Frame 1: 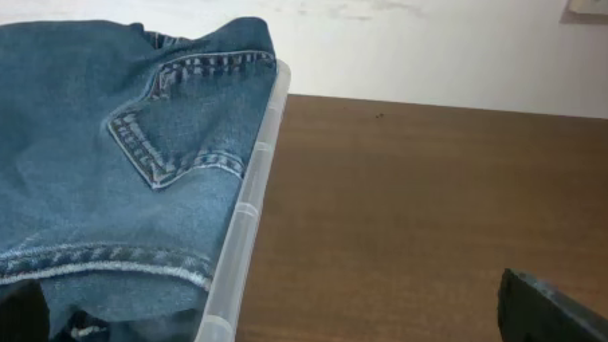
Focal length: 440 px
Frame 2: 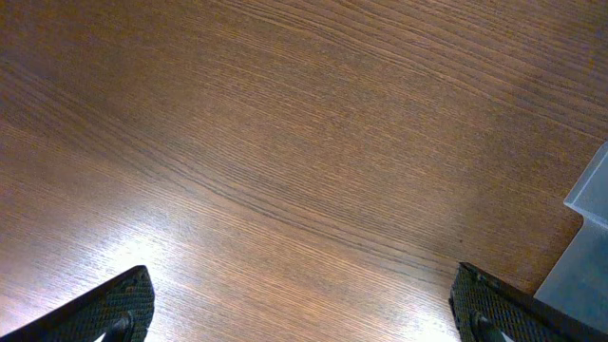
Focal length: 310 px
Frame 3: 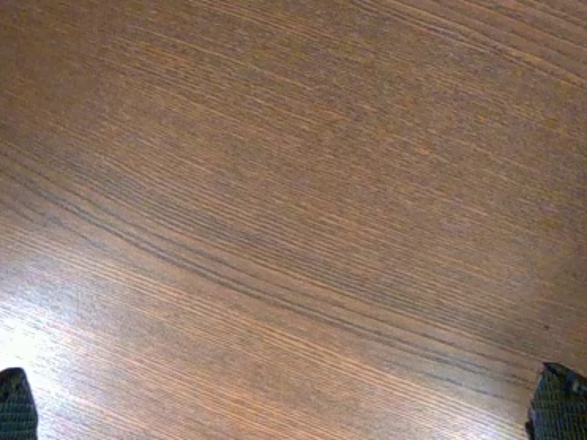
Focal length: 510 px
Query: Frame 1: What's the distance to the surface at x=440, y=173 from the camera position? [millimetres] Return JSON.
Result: {"value_mm": 483}
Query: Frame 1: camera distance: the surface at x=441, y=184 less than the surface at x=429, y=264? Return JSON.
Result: {"value": false}
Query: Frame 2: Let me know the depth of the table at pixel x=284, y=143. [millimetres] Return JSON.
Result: {"value_mm": 277}
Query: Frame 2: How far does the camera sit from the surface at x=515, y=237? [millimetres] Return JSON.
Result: {"value_mm": 266}
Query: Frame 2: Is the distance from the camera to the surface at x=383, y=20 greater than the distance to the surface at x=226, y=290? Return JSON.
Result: {"value": false}
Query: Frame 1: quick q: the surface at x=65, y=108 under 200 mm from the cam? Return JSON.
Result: {"value": false}
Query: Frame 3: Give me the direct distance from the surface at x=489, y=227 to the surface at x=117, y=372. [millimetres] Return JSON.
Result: {"value_mm": 232}
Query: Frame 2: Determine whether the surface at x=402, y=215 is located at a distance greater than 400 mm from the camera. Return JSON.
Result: {"value": false}
